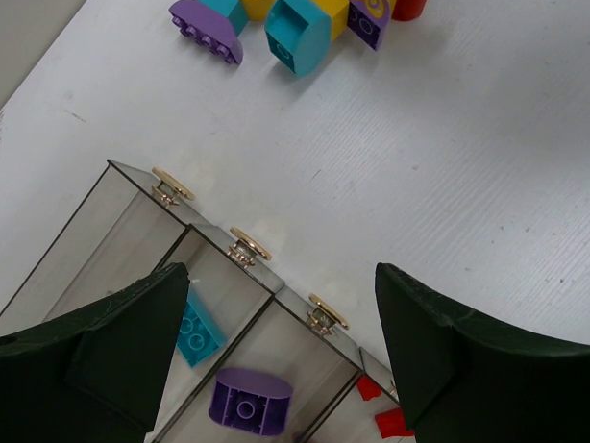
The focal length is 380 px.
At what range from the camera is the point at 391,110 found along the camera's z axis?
319 millimetres

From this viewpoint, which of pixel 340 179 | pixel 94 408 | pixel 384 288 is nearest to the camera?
pixel 94 408

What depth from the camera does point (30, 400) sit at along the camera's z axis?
0.201ft

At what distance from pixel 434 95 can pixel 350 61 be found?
0.252 ft

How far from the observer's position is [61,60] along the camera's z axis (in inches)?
13.91

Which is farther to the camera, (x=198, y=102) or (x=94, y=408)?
(x=198, y=102)

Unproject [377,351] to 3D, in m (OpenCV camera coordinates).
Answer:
(0.069, 0.109, 0.313)

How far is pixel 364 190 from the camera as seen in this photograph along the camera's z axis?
1.048 ft

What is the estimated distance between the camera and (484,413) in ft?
0.211

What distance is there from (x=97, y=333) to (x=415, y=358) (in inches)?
3.10

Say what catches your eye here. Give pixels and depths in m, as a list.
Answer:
- purple brick (250, 401): 0.279 m
- cyan brick (198, 327): 0.308 m

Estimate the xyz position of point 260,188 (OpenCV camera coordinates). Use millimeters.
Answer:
(-30, -28, 329)

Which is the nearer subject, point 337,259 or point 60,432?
point 60,432

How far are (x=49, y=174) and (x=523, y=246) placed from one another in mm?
425

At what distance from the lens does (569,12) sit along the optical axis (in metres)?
0.307

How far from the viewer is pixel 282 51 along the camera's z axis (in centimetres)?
29.2

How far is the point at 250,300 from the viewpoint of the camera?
1.068 ft

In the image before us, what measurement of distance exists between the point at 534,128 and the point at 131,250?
1.184 feet
